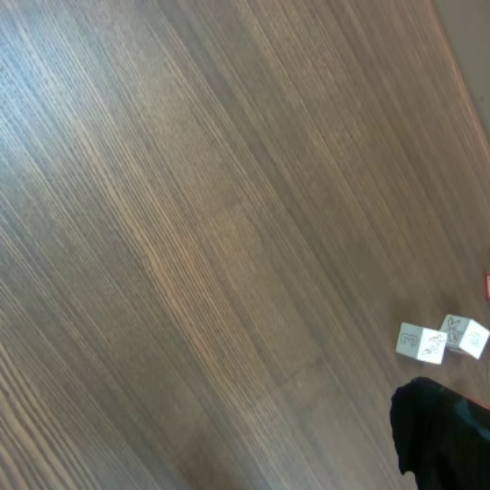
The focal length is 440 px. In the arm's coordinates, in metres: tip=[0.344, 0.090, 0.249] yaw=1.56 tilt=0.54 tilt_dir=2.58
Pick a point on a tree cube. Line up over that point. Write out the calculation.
Tree cube: at (422, 342)
Spot straight below the gripper: (91, 287)
Offset right in the image: about 0.300 m
Offset up in the image: about -0.054 m
Image right, in the arm's axes = (cos(yaw), sin(yaw)) = (cos(1.56), sin(1.56)) = (0.011, 1.000)
Image up, in the arm's axes = (-sin(yaw), cos(yaw)) = (-1.000, 0.011)
Move = offset right * image right + offset up * image up = 0.300 * (0.011, 1.000) + (-0.054) * (-1.000, 0.011) = (0.057, 0.299) m
New position = tip + move = (0.344, 0.090) + (0.057, 0.299) = (0.401, 0.389) m
Distance to move = sqrt(0.057^2 + 0.299^2) = 0.304 m
Lined up before the move (within 0.02 m)? 0.304 >= 0.02, so no
